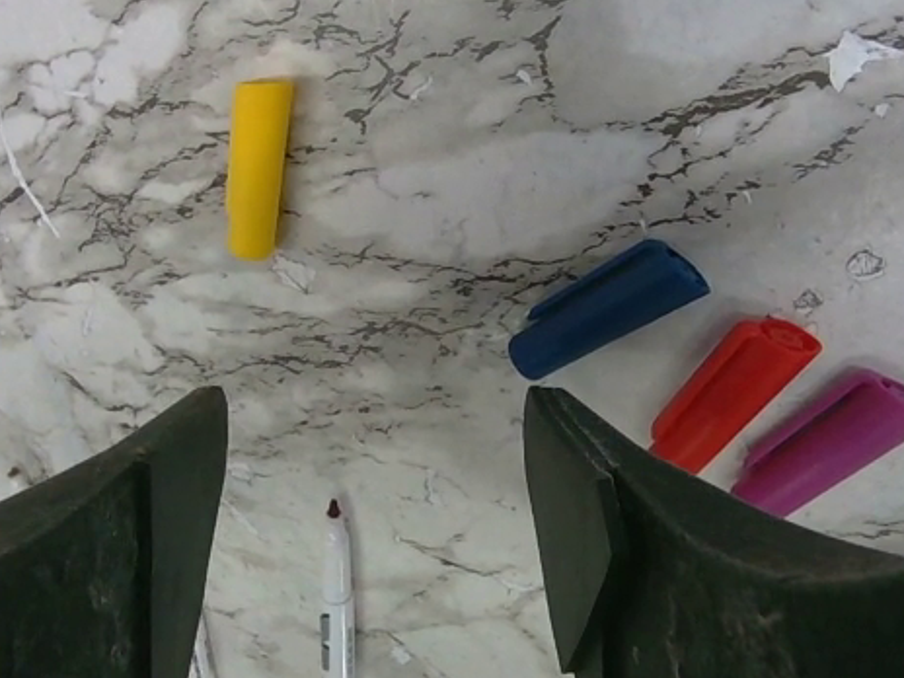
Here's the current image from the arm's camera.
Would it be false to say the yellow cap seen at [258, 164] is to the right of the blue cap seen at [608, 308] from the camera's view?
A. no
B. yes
B.
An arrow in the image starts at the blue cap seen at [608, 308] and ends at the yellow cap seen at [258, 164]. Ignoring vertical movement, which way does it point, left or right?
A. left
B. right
A.
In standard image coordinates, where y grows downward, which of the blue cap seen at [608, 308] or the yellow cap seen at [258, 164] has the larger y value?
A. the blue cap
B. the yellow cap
A.
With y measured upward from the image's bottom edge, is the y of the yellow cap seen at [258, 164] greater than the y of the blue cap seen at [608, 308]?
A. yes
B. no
A.
